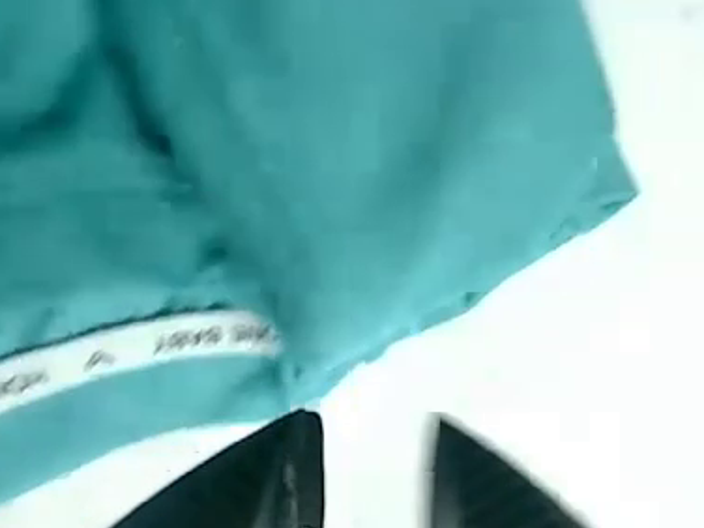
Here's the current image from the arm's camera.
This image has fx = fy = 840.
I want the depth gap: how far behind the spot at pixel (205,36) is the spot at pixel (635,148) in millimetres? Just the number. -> 27
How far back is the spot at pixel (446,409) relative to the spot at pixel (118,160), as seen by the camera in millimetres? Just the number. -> 28
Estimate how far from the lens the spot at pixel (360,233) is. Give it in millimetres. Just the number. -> 167
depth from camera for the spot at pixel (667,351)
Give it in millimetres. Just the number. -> 197
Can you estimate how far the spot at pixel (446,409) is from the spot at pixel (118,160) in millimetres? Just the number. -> 88
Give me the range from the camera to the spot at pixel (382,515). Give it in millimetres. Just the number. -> 191
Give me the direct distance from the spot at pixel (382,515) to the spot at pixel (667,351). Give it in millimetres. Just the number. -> 77
